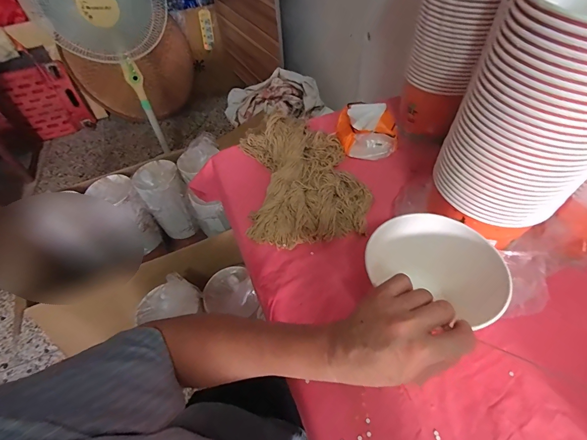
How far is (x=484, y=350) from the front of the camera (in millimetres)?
442

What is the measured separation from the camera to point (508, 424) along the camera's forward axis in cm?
38.9

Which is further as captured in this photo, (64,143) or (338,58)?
(64,143)

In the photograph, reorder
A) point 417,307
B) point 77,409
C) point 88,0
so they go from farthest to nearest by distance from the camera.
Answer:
point 88,0 → point 417,307 → point 77,409

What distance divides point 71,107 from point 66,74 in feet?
0.78

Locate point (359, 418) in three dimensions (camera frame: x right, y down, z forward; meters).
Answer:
(0.085, 0.256, 0.402)

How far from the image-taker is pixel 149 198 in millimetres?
1132

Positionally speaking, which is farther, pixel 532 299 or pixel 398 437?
pixel 532 299

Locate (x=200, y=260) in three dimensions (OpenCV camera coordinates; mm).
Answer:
(-286, 124, 959)

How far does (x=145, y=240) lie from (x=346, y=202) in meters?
1.03

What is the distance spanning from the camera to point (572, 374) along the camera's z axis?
41.1 cm

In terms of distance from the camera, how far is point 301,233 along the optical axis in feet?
1.85

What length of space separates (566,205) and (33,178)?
2630 millimetres

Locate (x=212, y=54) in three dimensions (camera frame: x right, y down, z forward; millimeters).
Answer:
(-566, -1165, 2193)

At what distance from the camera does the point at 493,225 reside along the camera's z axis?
1.446 feet

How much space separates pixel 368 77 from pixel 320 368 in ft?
3.54

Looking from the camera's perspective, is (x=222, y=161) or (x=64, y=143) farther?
(x=64, y=143)

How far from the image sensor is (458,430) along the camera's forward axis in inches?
15.27

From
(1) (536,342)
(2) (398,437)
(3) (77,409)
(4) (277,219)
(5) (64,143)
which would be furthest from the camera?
(5) (64,143)

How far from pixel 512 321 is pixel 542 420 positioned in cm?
12.2

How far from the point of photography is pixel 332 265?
0.55 m

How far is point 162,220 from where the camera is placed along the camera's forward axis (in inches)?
49.76

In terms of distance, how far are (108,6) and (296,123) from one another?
2.833 ft
